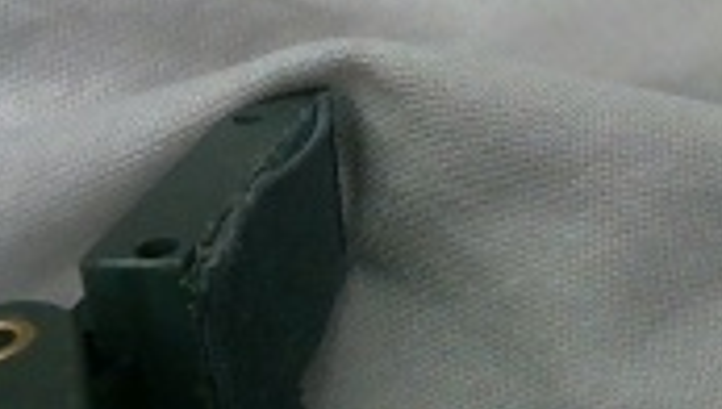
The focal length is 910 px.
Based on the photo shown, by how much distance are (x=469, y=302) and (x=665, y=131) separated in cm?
3.2

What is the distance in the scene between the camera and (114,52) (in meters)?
0.131

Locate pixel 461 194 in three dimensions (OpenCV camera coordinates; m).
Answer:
(0.013, -0.001, 0.111)

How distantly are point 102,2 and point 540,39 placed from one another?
0.060 meters

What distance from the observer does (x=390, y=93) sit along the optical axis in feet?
0.350

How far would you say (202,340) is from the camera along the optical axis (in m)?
0.077

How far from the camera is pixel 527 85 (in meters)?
0.104

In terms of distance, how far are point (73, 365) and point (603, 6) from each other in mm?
83

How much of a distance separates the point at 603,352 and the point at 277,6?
0.209 feet

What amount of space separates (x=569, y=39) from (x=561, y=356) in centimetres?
4.4

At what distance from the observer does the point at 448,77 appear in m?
0.104

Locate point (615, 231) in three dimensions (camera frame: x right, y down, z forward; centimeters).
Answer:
(3.0, 0.3, 10.5)

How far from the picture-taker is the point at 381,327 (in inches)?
4.63

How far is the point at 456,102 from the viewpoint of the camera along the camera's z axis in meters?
0.105

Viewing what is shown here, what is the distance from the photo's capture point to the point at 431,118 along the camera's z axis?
107 millimetres

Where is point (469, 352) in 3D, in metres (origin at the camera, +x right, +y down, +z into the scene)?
(0.014, 0.018, 0.113)

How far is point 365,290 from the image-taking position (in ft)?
0.393
